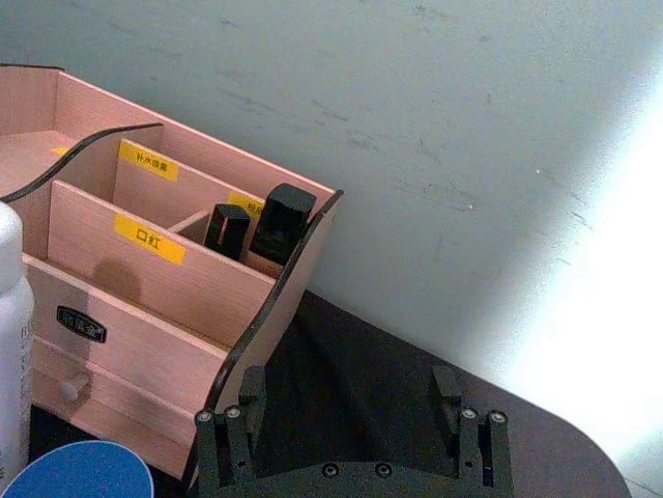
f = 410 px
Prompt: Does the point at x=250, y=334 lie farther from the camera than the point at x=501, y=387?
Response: no

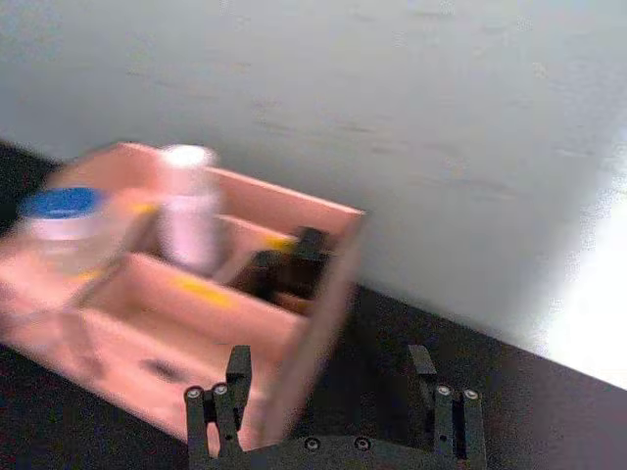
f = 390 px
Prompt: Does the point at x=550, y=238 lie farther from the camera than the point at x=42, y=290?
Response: yes

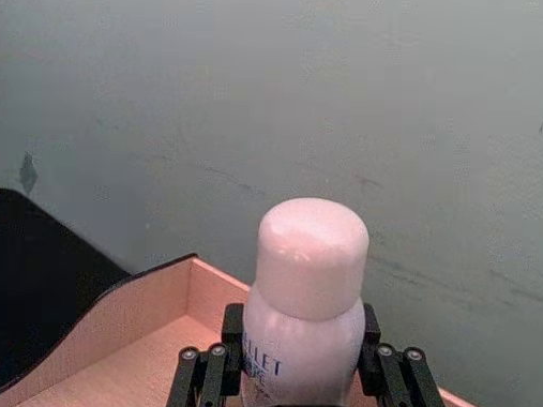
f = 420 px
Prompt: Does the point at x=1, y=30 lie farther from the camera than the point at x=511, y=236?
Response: yes

